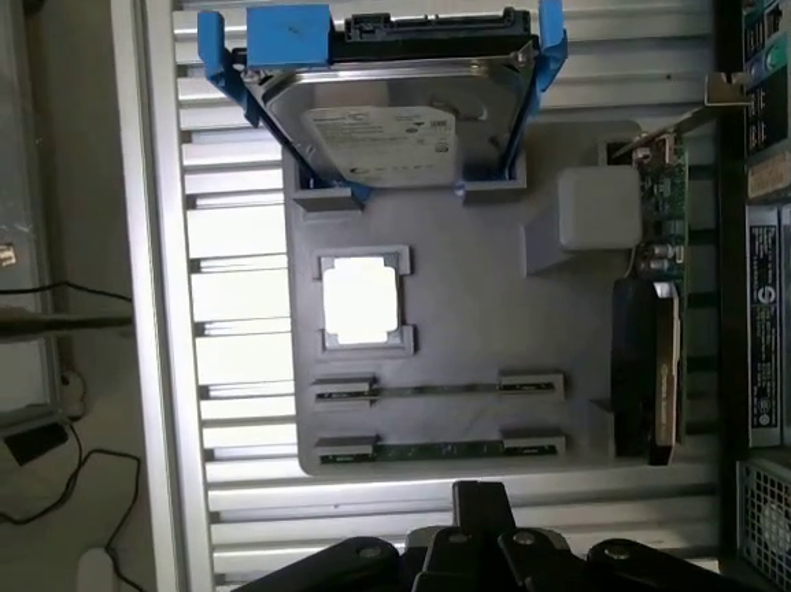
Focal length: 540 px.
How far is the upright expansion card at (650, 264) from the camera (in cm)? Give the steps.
Physical size ≈ 15.1 cm
Opposite edges: (646, 452), (654, 140)
Size in the image = √((654 − 646)² + (452 − 140)²) = 312 px
Depth = focal length × physical size ÷ size in the image = 540 × 15.1 ÷ 312 = 26.1 cm
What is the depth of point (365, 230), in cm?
32.4
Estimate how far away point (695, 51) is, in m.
0.33
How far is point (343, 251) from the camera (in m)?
0.31
